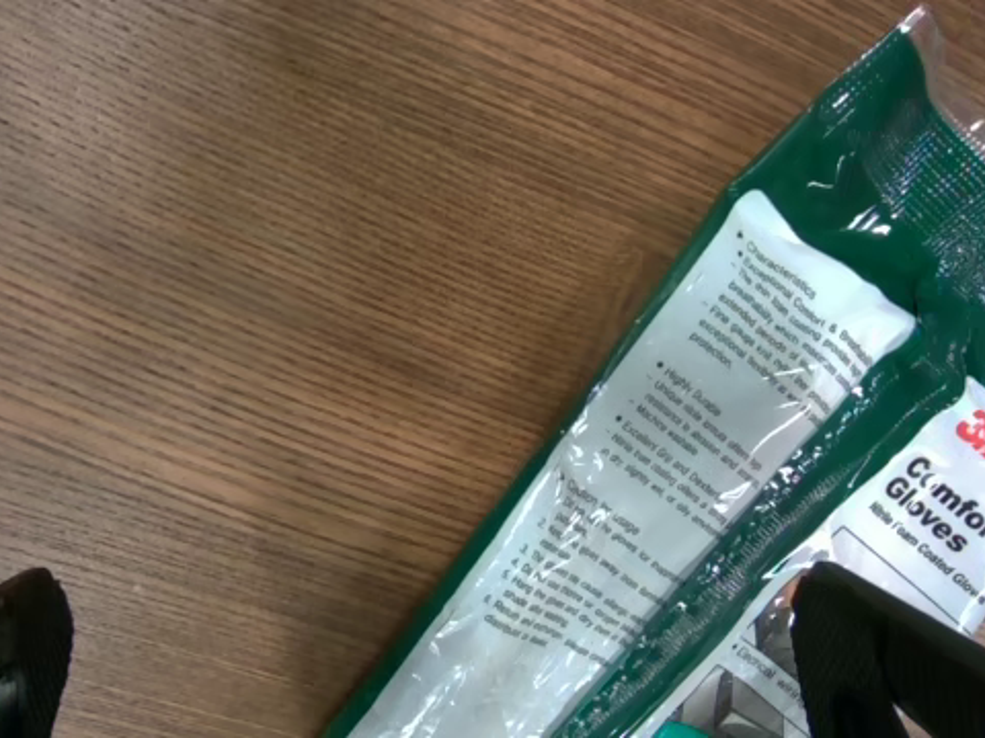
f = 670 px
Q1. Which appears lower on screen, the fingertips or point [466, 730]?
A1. Point [466, 730]

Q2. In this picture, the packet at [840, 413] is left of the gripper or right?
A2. Right

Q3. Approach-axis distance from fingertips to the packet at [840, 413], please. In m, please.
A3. Around 0.064 metres

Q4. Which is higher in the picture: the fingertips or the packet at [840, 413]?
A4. The packet at [840, 413]

